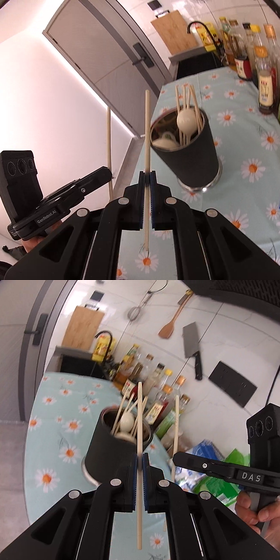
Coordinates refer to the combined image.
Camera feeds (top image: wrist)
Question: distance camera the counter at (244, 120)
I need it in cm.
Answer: about 29.3 cm

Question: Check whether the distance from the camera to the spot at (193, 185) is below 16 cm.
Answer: no

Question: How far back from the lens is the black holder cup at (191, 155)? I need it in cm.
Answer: about 18.4 cm

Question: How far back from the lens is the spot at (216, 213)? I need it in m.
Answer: about 0.060 m

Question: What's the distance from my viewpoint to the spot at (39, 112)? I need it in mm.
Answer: about 1045 mm

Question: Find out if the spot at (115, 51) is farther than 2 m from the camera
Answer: no

